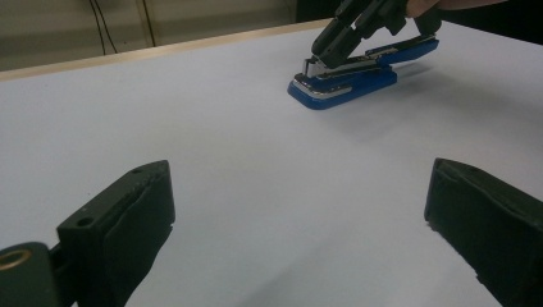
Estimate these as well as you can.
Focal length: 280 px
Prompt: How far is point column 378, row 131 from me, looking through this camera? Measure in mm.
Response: It's roughly 261 mm from the lens.

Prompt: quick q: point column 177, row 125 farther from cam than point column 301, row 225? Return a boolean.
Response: True

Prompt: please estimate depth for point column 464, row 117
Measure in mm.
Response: I'd estimate 285 mm.

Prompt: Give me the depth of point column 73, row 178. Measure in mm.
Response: 204 mm from the camera.

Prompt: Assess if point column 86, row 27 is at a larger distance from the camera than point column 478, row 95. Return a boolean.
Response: True

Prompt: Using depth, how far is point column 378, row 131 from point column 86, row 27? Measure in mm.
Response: Best guess: 1363 mm.

